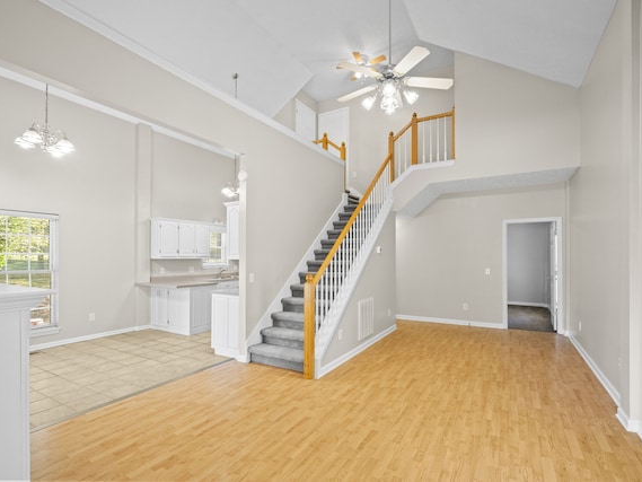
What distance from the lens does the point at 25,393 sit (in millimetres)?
1708

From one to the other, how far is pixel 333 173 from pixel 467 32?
321 centimetres

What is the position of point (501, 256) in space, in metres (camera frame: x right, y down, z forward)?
(3.50, 0.31, 6.56)

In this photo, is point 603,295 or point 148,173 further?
point 148,173

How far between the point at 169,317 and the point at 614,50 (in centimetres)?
730

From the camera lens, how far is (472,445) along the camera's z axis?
2615 mm

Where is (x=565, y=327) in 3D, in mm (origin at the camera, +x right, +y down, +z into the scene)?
(4367, 1551, 6037)

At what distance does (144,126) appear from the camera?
6679mm

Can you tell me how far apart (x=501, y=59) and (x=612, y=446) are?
4865mm

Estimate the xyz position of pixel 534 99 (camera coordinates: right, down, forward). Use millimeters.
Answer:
(3363, -2222, 5337)

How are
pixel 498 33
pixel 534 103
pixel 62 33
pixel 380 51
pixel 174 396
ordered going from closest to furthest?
pixel 62 33
pixel 174 396
pixel 498 33
pixel 534 103
pixel 380 51

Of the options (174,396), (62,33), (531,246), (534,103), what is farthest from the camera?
(531,246)

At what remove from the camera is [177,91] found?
362 cm

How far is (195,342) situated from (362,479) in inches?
160

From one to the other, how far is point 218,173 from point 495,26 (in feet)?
20.6

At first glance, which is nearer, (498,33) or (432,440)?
(432,440)

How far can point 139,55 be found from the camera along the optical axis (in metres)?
3.22

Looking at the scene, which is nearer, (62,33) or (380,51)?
(62,33)

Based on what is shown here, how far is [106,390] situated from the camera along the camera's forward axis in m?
3.63

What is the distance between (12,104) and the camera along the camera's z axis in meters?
4.88

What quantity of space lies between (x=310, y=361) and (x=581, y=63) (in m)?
5.15

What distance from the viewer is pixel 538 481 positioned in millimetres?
2195

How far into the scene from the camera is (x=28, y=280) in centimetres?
525
